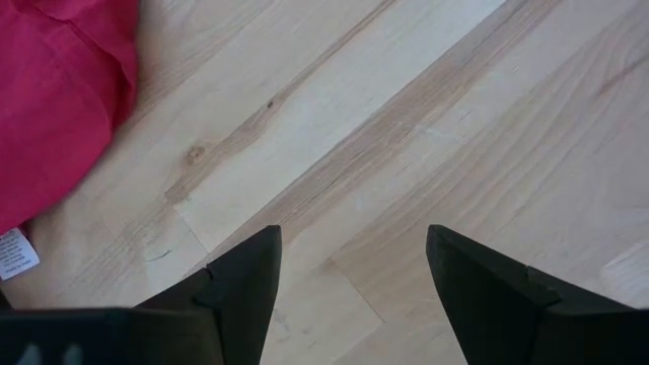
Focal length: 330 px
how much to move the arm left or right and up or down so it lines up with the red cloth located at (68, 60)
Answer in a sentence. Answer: To center the red cloth on the tool axis, the gripper moves 15.5 centimetres left and 5.9 centimetres up.
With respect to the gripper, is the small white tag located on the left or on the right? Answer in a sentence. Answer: Relative to the gripper, the small white tag is on the left.
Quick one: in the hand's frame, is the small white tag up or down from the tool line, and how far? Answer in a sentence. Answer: The gripper's vertical error to the small white tag, expressed in its own frame, is 6.2 centimetres down.
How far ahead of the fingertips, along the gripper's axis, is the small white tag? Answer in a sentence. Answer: In the gripper's forward direction, the gap from the tips to the small white tag measures 8.7 centimetres.
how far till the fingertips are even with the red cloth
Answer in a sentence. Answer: In the gripper's forward direction, the gap from the tips to the red cloth measures 9.7 centimetres.
